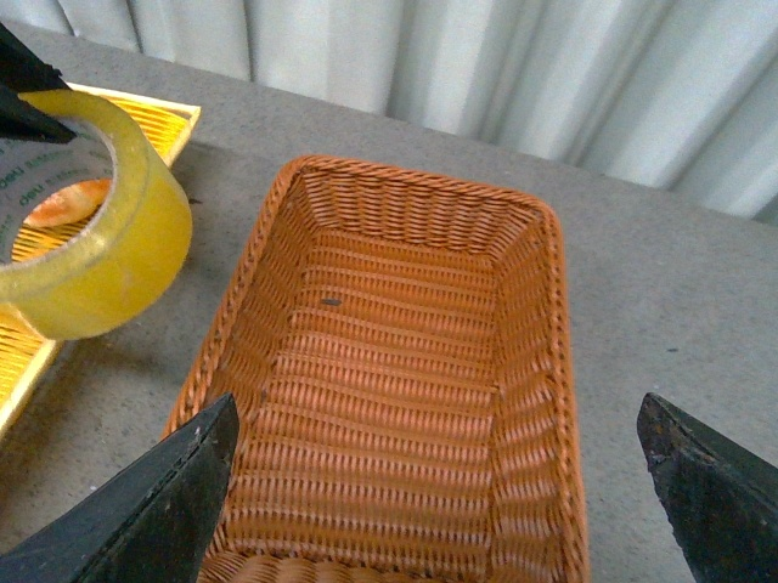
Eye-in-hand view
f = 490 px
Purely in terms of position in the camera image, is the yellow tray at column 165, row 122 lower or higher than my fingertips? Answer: higher
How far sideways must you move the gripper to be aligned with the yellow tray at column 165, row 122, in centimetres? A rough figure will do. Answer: left: 22
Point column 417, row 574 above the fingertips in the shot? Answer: no
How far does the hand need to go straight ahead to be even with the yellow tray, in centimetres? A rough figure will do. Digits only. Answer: 39
